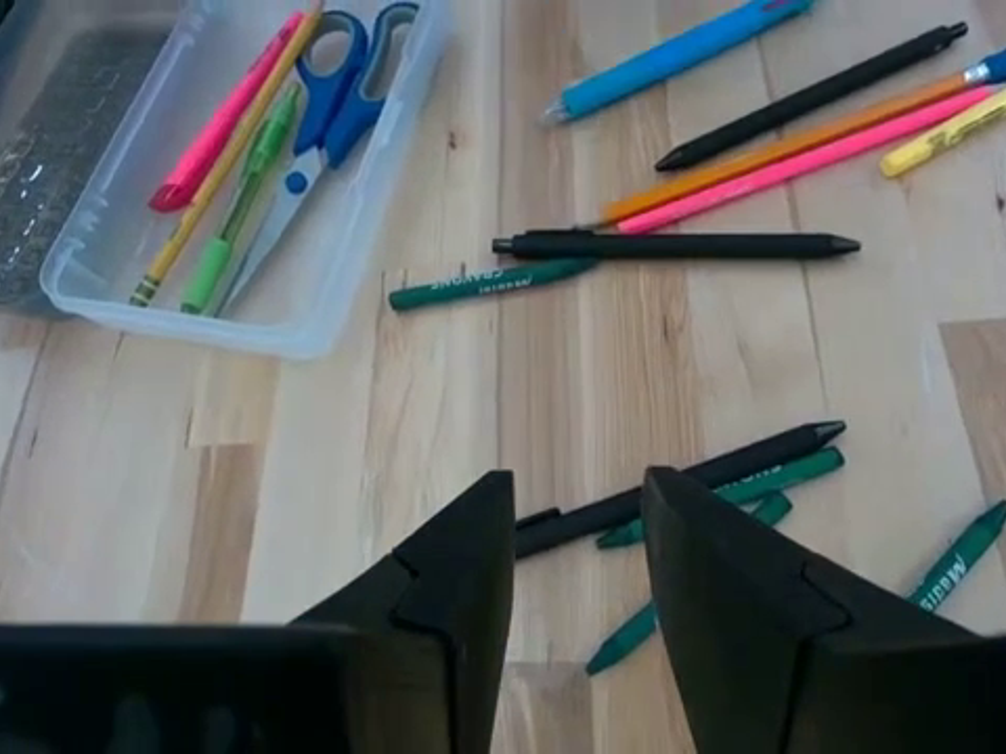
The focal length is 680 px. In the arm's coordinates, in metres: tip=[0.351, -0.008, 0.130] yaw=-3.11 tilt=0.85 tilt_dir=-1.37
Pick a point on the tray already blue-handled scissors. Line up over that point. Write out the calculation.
Tray already blue-handled scissors: pixel (351, 86)
Going straight down, the gripper lands at: (625, 624)
Gap right in the image ≈ -0.115 m
Gap up in the image ≈ 0.251 m
Image right, in the arm's axes = (cos(yaw), sin(yaw)) = (cos(-3.11), sin(-3.11)) = (-1.000, -0.032)
Image up, in the arm's axes = (-sin(yaw), cos(yaw)) = (0.032, -1.000)
Move = gap right × image right + gap up × image up = -0.115 × (-1.000, -0.032) + 0.251 × (0.032, -1.000) = (0.123, -0.247) m
Goal = tip + move = (0.351, -0.008) + (0.123, -0.247) = (0.474, -0.255) m
Distance to move = √(0.123² + (-0.247)²) = 0.276 m
Lined up to begin with (within 0.02 m)? 0.276 ≥ 0.02, so no
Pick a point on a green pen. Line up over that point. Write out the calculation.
Green pen: pixel (797, 472)
Going straight down, the gripper lands at: (625, 624)
Gap right in the image ≈ 0.062 m
Gap up in the image ≈ 0.047 m
Image right, in the arm's axes = (cos(yaw), sin(yaw)) = (cos(-3.11), sin(-3.11)) = (-1.000, -0.032)
Image up, in the arm's axes = (-sin(yaw), cos(yaw)) = (0.032, -1.000)
Move = gap right × image right + gap up × image up = 0.062 × (-1.000, -0.032) + 0.047 × (0.032, -1.000) = (-0.060, -0.049) m
Goal = tip + move = (0.351, -0.008) + (-0.060, -0.049) = (0.291, -0.057) m
Distance to move = √((-0.060)² + (-0.049)²) = 0.077 m
Lined up to begin with (within 0.02 m)? 0.077 ≥ 0.02, so no
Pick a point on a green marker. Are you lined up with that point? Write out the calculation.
Green marker: pixel (946, 574)
Going straight down, the gripper lands at: (625, 624)
Gap right in the image ≈ 0.100 m
Gap up in the image ≈ 0.011 m
Image right, in the arm's axes = (cos(yaw), sin(yaw)) = (cos(-3.11), sin(-3.11)) = (-1.000, -0.032)
Image up, in the arm's axes = (-sin(yaw), cos(yaw)) = (0.032, -1.000)
Move = gap right × image right + gap up × image up = 0.100 × (-1.000, -0.032) + 0.011 × (0.032, -1.000) = (-0.100, -0.014) m
Goal = tip + move = (0.351, -0.008) + (-0.100, -0.014) = (0.251, -0.022) m
Distance to move = √((-0.100)² + (-0.014)²) = 0.101 m
Lined up (within 0.02 m)? 0.101 ≥ 0.02, so no
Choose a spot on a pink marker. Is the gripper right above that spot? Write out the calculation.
Pink marker: pixel (740, 187)
Going straight down, the gripper lands at: (625, 624)
Gap right in the image ≈ 0.060 m
Gap up in the image ≈ 0.168 m
Image right, in the arm's axes = (cos(yaw), sin(yaw)) = (cos(-3.11), sin(-3.11)) = (-1.000, -0.032)
Image up, in the arm's axes = (-sin(yaw), cos(yaw)) = (0.032, -1.000)
Move = gap right × image right + gap up × image up = 0.060 × (-1.000, -0.032) + 0.168 × (0.032, -1.000) = (-0.055, -0.170) m
Goal = tip + move = (0.351, -0.008) + (-0.055, -0.170) = (0.296, -0.178) m
Distance to move = √((-0.055)² + (-0.170)²) = 0.179 m
Lined up (within 0.02 m)? 0.179 ≥ 0.02, so no
